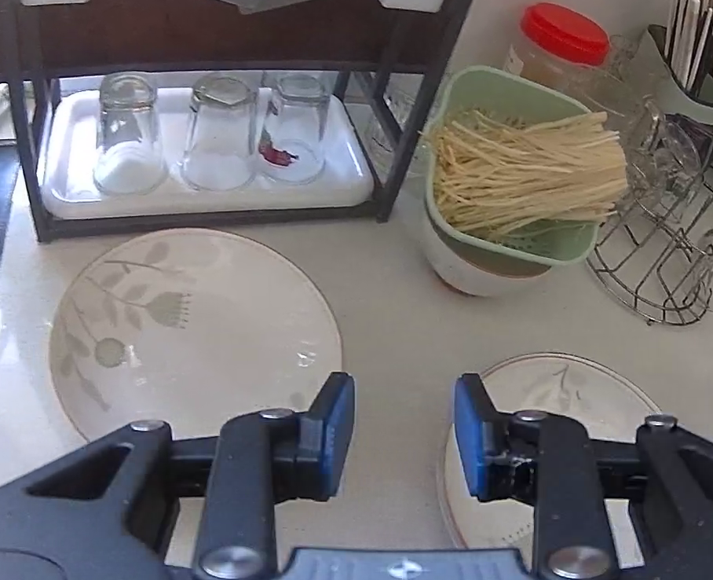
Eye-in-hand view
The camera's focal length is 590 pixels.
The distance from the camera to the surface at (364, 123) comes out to 22.6 inches.
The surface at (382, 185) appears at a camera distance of 20.1 inches.
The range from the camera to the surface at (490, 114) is 16.7 inches.
